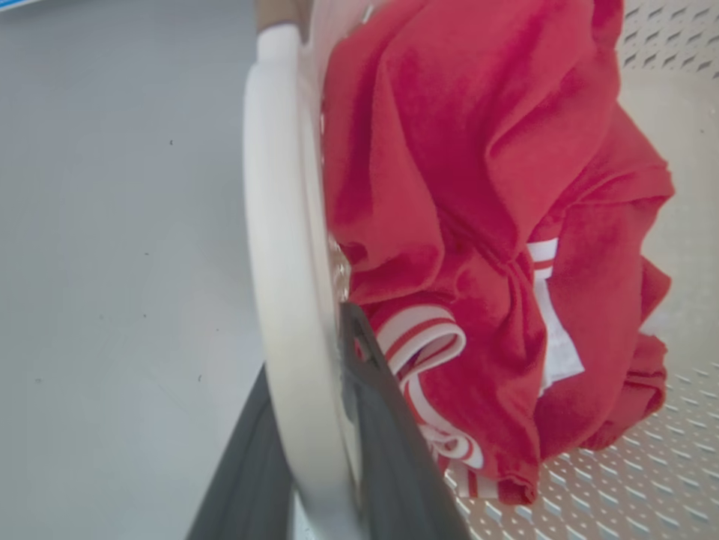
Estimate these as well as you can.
* **pixel (495, 331) or pixel (132, 316) in front:** Pixel (495, 331).
* **pixel (74, 441) depth value:** 223 mm.
* **pixel (176, 174) z-depth:** 231 mm.
* **camera-to-pixel (37, 59) distance:** 221 mm.
* **pixel (201, 303) distance from viewpoint:** 234 mm.
